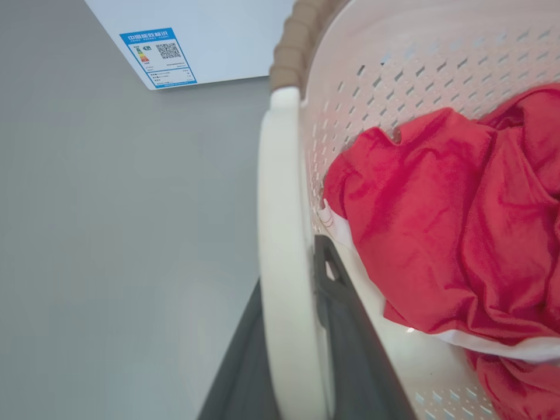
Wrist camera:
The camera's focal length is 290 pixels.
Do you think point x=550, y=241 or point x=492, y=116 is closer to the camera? point x=550, y=241
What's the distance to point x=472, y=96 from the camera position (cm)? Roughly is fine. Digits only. 19
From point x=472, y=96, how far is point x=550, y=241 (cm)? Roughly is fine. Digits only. 11
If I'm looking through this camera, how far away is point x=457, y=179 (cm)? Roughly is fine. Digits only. 20
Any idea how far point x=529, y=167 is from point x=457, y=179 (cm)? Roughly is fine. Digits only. 5
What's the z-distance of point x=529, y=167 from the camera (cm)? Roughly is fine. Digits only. 18
